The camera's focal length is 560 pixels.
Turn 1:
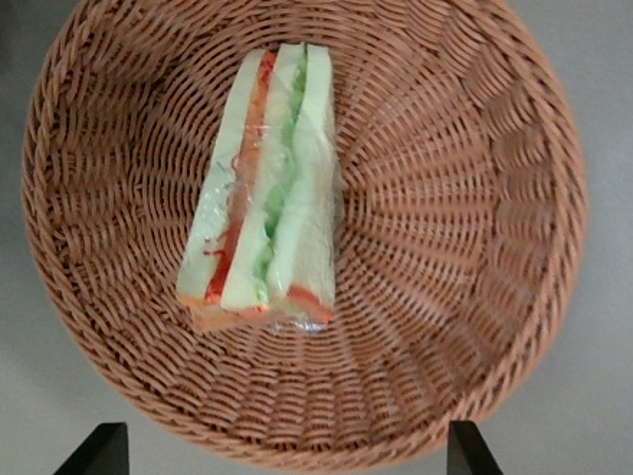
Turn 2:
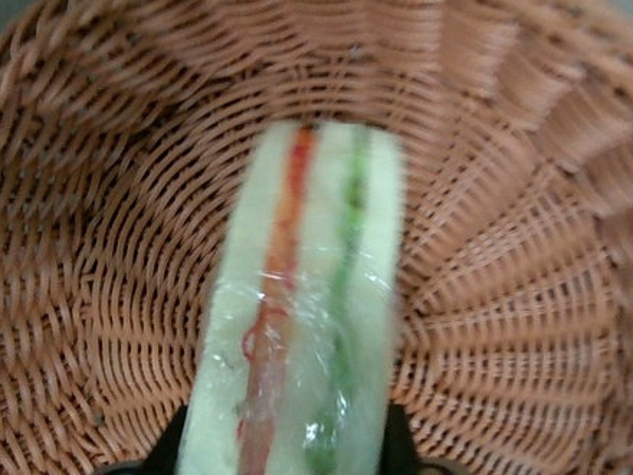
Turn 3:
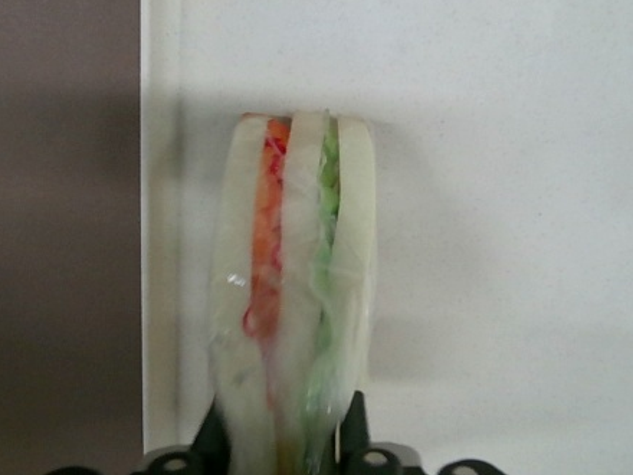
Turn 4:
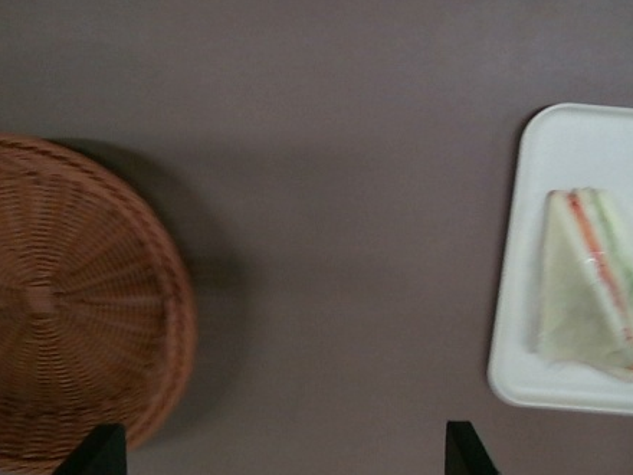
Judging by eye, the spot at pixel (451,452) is 14.0 cm from the camera.
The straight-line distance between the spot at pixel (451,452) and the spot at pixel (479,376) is 38.3 cm.
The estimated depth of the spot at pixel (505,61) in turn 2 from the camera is 16.4 cm.
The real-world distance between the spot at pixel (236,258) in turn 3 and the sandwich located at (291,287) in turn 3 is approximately 1.8 cm.
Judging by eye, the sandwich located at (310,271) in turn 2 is 15.6 cm from the camera.
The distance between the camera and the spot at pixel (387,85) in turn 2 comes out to 19.3 cm.
